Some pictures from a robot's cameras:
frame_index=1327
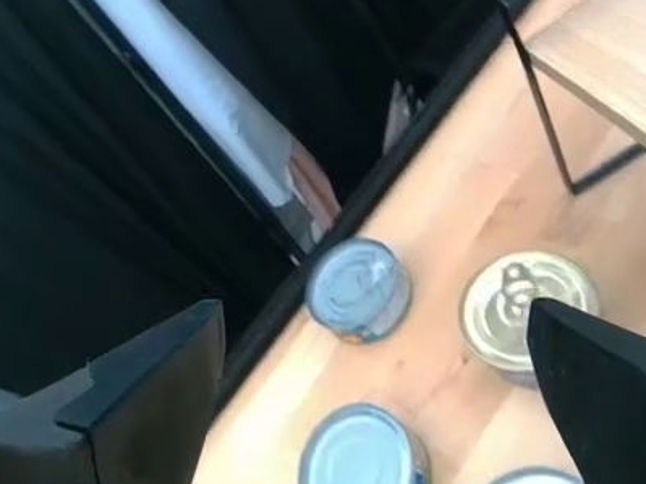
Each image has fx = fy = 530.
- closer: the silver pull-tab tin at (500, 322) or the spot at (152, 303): the silver pull-tab tin at (500, 322)
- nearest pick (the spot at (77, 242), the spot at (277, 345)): the spot at (277, 345)
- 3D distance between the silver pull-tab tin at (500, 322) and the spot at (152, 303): 1.23m
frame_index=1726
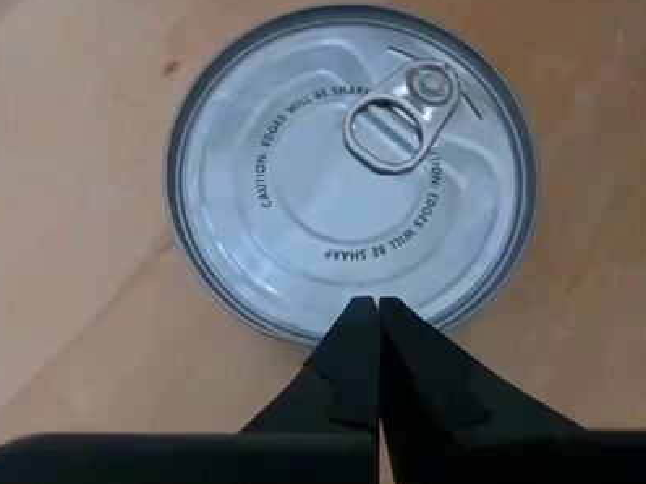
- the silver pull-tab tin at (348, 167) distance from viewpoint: 0.13m
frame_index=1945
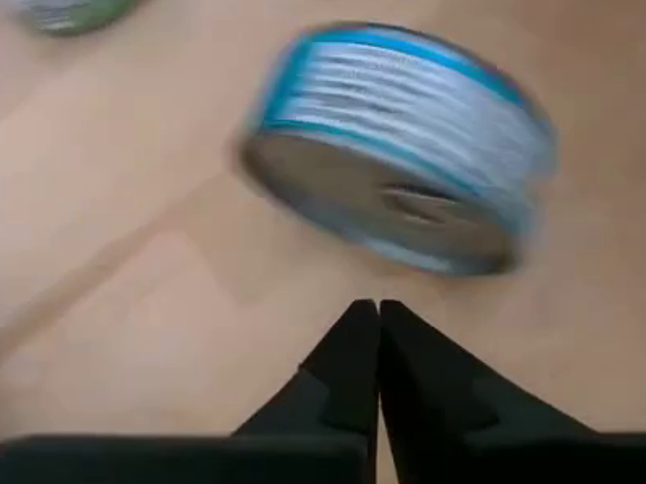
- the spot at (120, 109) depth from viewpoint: 0.23m
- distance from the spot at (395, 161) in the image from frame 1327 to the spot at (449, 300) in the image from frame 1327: 0.17m
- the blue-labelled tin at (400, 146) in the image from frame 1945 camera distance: 0.12m
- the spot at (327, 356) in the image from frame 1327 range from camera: 0.45m
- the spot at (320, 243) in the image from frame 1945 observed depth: 0.20m
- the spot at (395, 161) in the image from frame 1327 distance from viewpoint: 0.53m
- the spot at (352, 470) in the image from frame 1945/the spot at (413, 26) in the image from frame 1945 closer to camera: the spot at (352, 470) in the image from frame 1945
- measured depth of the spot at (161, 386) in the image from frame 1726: 0.14m
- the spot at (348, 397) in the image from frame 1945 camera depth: 0.07m
